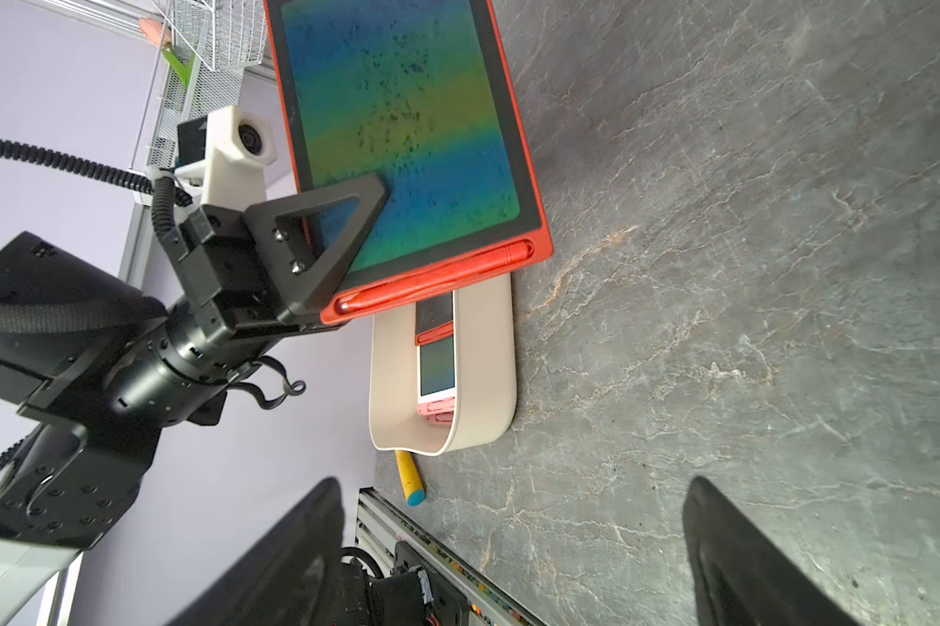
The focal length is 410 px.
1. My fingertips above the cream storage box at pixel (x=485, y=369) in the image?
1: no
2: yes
1
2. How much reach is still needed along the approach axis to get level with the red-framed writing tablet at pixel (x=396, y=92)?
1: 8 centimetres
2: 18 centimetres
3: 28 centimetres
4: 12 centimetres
2
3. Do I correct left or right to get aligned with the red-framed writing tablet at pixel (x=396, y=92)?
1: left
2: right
1
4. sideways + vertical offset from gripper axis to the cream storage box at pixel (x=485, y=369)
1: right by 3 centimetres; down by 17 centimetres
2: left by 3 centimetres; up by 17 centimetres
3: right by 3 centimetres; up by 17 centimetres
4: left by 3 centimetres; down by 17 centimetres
4
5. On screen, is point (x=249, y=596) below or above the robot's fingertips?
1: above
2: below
2
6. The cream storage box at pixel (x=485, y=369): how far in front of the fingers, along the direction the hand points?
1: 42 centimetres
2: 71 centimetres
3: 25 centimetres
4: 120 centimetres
3
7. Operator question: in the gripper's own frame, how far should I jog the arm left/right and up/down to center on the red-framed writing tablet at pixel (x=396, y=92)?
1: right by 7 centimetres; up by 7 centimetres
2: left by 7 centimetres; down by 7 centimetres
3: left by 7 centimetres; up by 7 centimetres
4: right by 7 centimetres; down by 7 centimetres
3
